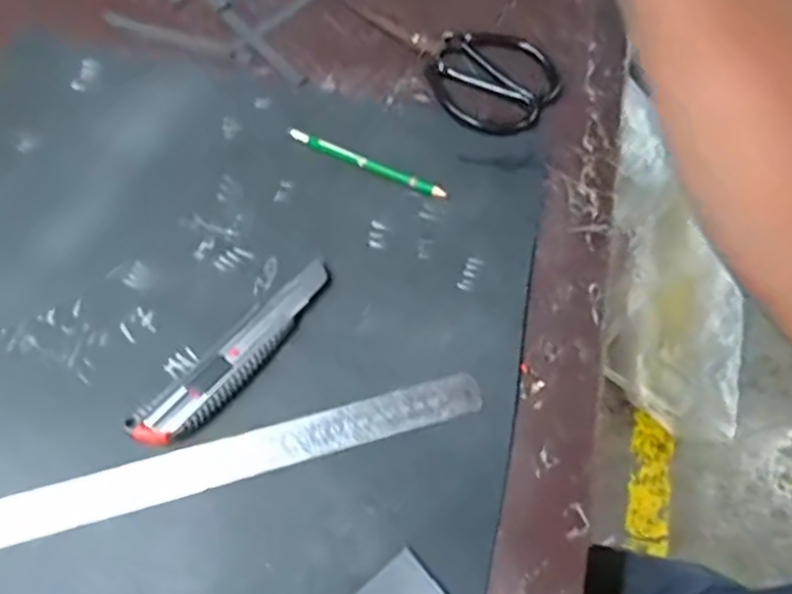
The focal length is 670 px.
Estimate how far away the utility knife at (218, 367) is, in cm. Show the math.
Edges: (139, 443), (330, 278)
Physical span across the line of sight ≈ 17.3 cm
Span in the image = √((330 − 139)² + (443 − 278)²) = 252 px
Distance = focal length × physical span / span in the image = 670 × 17.3 / 252 = 46.0 cm
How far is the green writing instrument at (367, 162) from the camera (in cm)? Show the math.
Edges: (289, 133), (447, 196)
Physical span across the line of sight ≈ 13.6 cm
Span in the image = √((447 − 289)² + (196 − 133)²) = 170 px
Distance = focal length × physical span / span in the image = 670 × 13.6 / 170 = 53.6 cm
